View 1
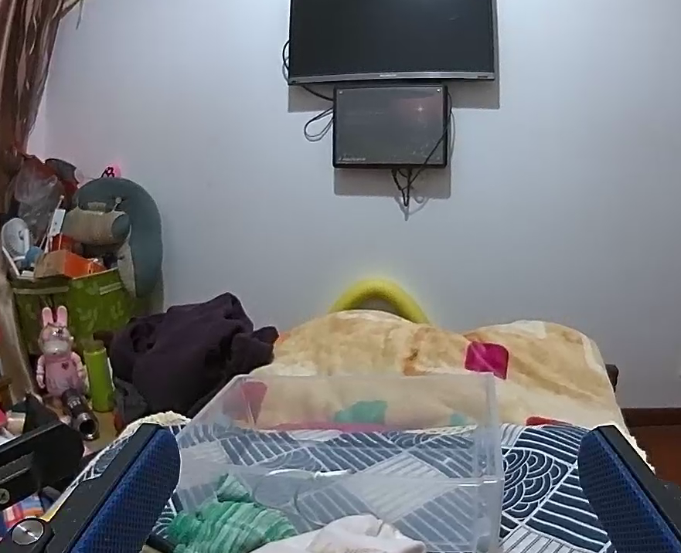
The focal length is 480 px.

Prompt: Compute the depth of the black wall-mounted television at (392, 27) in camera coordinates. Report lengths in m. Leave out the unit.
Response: 1.50

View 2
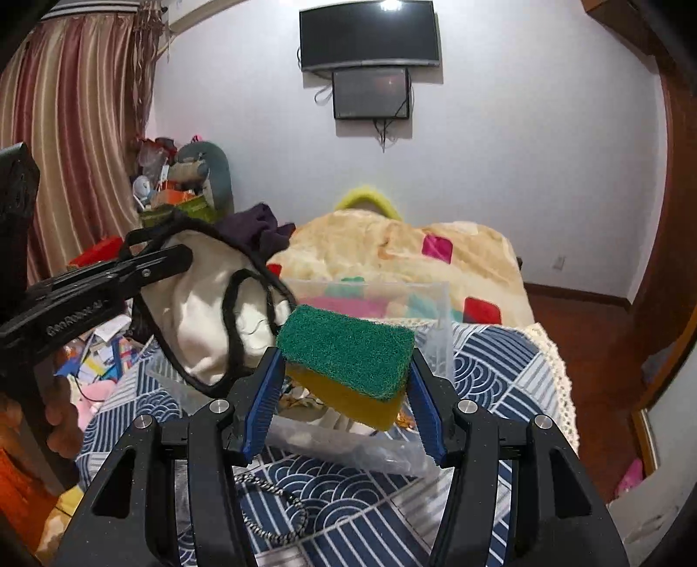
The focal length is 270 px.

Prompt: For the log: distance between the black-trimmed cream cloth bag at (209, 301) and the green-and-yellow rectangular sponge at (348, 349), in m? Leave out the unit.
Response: 0.11

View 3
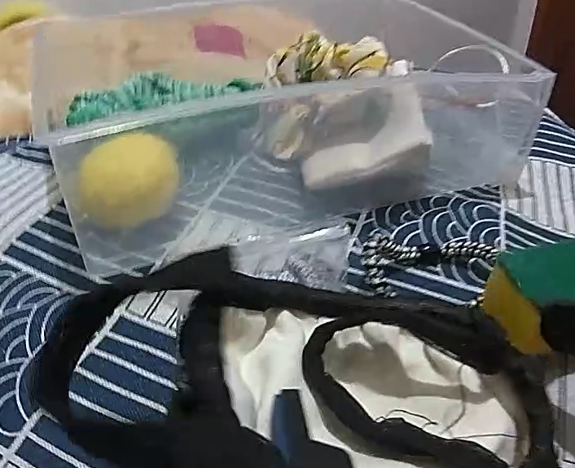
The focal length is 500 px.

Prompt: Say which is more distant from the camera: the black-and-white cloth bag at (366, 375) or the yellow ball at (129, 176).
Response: yellow ball

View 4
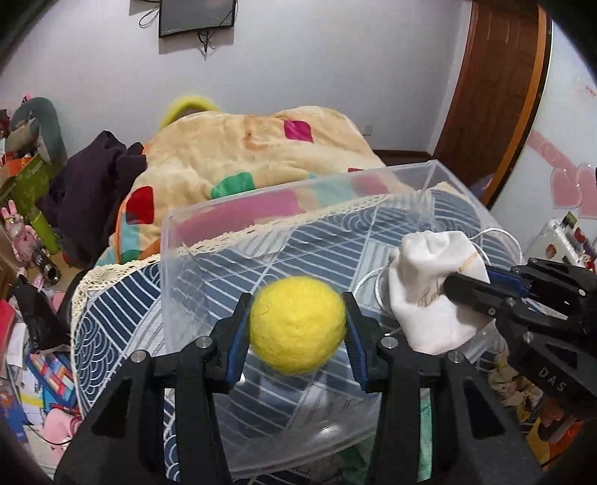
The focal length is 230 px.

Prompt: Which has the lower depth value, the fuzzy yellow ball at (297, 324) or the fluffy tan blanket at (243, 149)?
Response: fuzzy yellow ball

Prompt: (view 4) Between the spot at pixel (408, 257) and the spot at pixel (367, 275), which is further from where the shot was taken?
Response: spot at pixel (367, 275)

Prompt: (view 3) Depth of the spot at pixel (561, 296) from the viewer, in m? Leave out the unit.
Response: 0.16

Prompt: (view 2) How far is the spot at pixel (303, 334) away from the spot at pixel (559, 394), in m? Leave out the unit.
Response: 0.25

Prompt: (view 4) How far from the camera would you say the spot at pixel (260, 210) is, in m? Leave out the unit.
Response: 0.17

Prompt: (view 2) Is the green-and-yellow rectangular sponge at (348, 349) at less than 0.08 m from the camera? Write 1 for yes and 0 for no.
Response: 0

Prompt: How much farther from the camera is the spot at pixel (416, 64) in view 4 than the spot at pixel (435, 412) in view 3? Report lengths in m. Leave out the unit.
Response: 1.10

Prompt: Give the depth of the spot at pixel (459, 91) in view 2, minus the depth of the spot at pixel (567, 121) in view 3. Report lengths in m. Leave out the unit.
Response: -1.00

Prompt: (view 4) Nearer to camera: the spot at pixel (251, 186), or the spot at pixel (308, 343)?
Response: spot at pixel (308, 343)

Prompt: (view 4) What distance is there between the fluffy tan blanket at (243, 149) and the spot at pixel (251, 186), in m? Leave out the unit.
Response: 0.15

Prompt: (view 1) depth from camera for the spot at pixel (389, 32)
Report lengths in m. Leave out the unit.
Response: 1.51

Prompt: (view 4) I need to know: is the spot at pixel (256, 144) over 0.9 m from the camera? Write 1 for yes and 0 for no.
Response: 0

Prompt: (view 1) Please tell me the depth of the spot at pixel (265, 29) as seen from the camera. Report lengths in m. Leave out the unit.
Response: 1.68

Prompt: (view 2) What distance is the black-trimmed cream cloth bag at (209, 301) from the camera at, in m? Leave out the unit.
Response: 0.17

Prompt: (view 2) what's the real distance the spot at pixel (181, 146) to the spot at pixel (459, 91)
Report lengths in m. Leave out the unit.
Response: 1.87

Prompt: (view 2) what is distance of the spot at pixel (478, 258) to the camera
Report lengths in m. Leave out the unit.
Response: 0.66

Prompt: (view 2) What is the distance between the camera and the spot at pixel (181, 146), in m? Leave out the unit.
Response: 1.54

